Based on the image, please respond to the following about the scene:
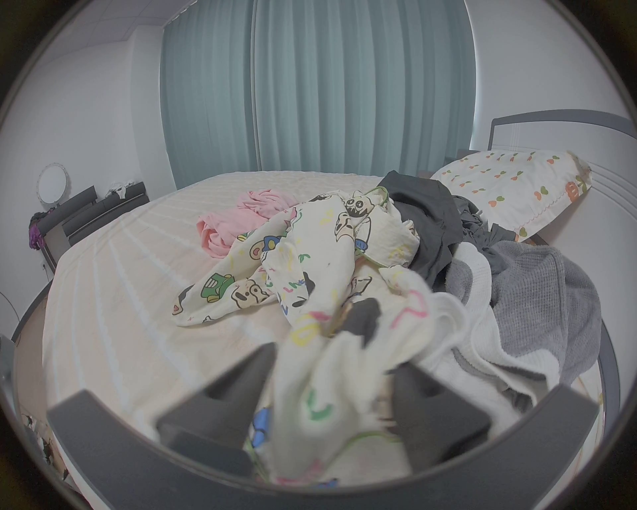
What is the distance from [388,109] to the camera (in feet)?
2.96

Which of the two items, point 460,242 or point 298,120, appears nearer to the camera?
point 460,242

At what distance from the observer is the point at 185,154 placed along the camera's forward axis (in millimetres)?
1611

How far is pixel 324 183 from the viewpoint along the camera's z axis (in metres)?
0.73

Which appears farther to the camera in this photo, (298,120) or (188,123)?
(188,123)

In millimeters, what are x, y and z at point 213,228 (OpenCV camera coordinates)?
(-187, -48, 276)

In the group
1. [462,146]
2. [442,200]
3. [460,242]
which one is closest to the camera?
[460,242]

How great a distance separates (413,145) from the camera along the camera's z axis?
3.368 feet

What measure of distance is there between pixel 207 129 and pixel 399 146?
73.31 inches

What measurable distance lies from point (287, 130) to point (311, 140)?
0.23m

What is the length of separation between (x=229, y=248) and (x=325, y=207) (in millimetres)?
184

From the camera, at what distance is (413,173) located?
1.15 meters

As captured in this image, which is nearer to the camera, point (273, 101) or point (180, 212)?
point (180, 212)

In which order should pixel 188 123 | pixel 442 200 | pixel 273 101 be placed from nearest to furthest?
1. pixel 442 200
2. pixel 273 101
3. pixel 188 123

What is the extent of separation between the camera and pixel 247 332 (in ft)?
0.54

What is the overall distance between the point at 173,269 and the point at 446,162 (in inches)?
63.04

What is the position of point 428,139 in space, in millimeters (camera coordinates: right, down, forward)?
(808, -846, 977)

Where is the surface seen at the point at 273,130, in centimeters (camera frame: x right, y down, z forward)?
(-37.5, -104.0, 121.5)

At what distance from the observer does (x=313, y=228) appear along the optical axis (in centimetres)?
19.2

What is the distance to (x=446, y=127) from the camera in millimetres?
869

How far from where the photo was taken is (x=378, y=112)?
3.055 ft

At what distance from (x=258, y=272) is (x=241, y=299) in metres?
0.04

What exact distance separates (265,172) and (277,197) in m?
0.99
